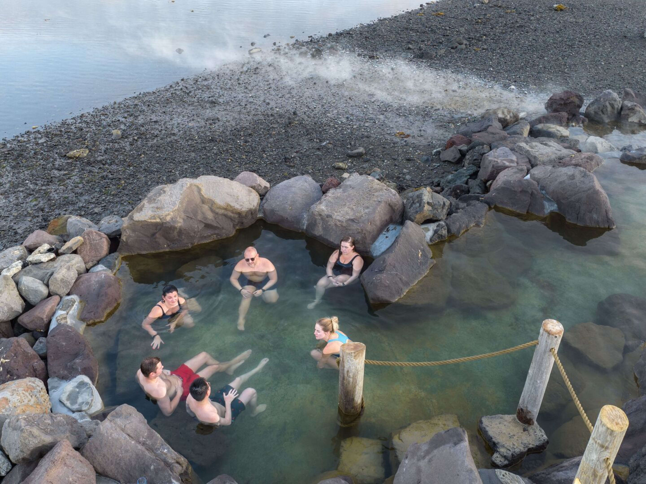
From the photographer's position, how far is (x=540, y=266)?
8690 millimetres

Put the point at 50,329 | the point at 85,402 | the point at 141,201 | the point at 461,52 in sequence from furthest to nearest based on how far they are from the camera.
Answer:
the point at 461,52 > the point at 141,201 > the point at 50,329 > the point at 85,402

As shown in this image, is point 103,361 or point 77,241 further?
point 77,241

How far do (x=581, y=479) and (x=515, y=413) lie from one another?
196 centimetres

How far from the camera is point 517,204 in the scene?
391 inches

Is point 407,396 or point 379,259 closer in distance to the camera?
point 407,396

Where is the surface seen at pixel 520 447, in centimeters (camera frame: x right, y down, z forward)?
(218, 228, 550)

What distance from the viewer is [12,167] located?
39.4 ft

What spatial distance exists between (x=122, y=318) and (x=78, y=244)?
67.8 inches

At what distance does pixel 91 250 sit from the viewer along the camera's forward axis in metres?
8.58

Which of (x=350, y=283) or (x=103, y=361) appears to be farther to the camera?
(x=350, y=283)

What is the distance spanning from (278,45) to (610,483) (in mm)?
21239

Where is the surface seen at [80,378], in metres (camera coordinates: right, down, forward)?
(-3.09, 1.74, 6.25)

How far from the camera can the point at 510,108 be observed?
14111 millimetres

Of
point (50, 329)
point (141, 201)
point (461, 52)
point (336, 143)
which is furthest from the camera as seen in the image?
point (461, 52)

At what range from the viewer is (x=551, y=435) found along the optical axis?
19.2ft

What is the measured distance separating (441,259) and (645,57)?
15088 mm

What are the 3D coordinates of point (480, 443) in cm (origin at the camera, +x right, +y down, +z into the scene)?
(183, 234, 575)

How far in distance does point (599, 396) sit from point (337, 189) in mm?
5470

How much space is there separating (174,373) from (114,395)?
0.82 meters

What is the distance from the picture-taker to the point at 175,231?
8.99 meters

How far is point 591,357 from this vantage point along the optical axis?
6.88m

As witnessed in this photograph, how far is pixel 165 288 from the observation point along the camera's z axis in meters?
7.43
